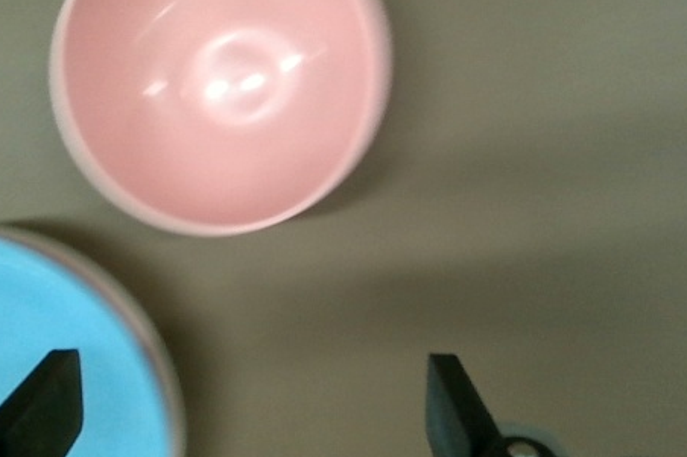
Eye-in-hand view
the pink bowl at (218, 64) lateral offset from jaws (centimeters; positive means left) = +2.7
Camera frame vertical offset sign from the gripper axis for the pink bowl at (218, 64) = up
